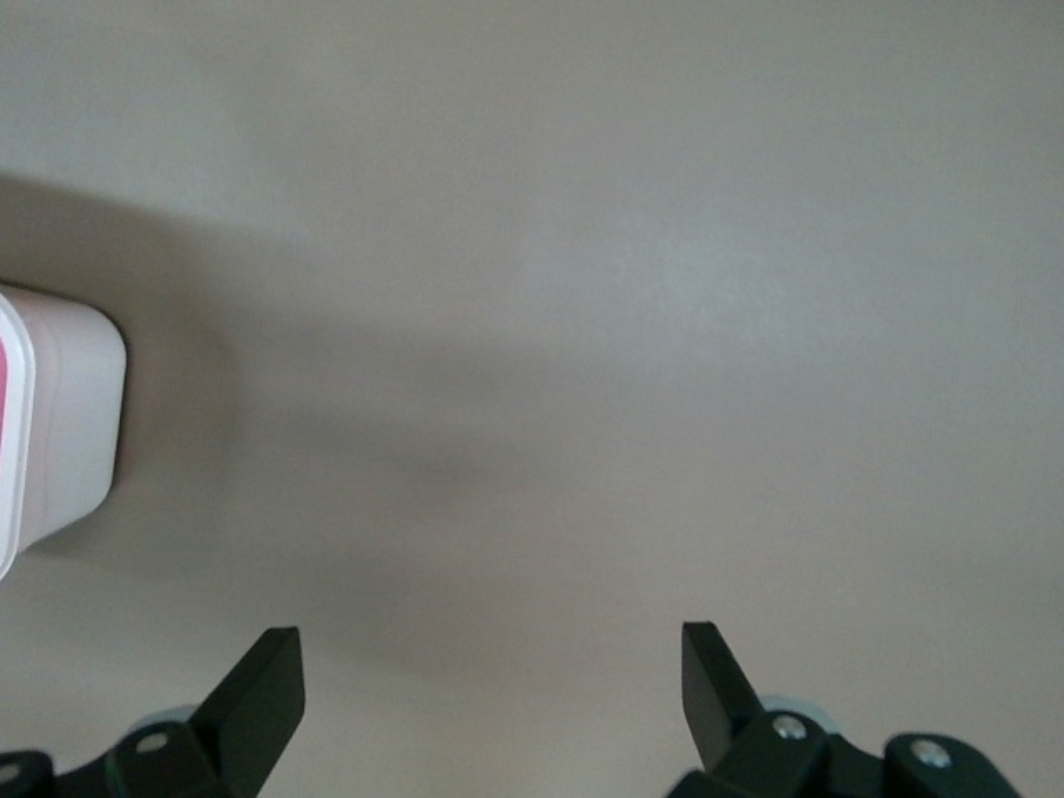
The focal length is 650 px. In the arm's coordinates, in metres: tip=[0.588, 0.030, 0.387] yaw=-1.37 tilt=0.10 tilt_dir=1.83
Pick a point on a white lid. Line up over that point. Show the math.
White lid: pixel (17, 348)
Going straight down, the gripper lands at: (563, 415)
Gap right in the image ≈ -0.358 m
Gap up in the image ≈ 0.067 m
Image right, in the arm's axes = (cos(yaw), sin(yaw)) = (cos(-1.37), sin(-1.37)) = (0.199, -0.980)
Image up, in the arm's axes = (-sin(yaw), cos(yaw)) = (0.980, 0.199)
Move = gap right * image right + gap up * image up = -0.358 * (0.199, -0.980) + 0.067 * (0.980, 0.199) = (-0.006, 0.364) m
Goal = tip + move = (0.588, 0.030) + (-0.006, 0.364) = (0.582, 0.394) m
Length of the move = sqrt((-0.006)^2 + 0.364^2) = 0.364 m
Lined up before moving (within 0.02 m)? 0.364 >= 0.02, so no
